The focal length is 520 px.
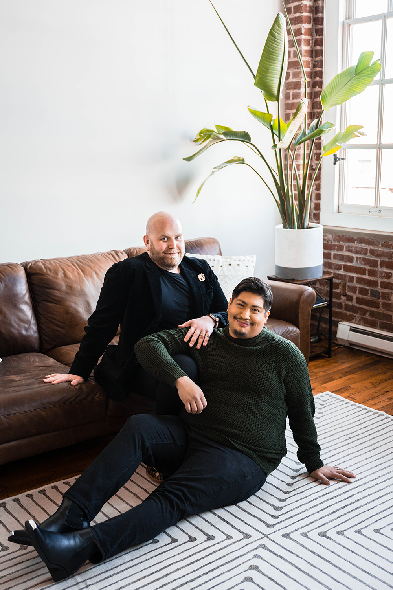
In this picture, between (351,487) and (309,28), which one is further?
(309,28)

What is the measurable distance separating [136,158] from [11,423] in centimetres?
192

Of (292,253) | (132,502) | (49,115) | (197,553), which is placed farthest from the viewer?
(292,253)

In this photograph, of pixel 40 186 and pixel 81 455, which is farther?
pixel 40 186

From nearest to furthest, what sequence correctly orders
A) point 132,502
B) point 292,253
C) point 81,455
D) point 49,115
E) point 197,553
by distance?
1. point 197,553
2. point 132,502
3. point 81,455
4. point 49,115
5. point 292,253

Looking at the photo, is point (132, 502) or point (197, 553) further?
point (132, 502)

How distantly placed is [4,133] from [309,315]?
2.08m

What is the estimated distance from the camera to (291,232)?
3.54 meters

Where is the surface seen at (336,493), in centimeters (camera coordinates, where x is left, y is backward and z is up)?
(-56, -207, -80)

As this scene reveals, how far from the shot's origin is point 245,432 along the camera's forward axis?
1.93m

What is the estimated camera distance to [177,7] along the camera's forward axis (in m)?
3.39

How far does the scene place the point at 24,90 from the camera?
2.89 metres

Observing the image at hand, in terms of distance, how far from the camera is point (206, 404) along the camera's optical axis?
2010 mm

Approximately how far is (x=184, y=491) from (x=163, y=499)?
77 mm

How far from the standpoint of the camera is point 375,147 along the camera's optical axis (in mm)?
3699

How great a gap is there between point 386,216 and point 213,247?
4.14 feet

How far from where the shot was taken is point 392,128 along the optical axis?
3588 millimetres

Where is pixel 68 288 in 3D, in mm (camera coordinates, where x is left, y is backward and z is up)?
(710, -2857, 37)

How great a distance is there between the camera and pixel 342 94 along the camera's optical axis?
3213 millimetres

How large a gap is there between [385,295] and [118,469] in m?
2.60

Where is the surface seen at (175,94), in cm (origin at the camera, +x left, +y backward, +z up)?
(14, -348, 135)

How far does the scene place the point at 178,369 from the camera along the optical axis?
1996 millimetres

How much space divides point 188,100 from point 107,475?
8.77 feet
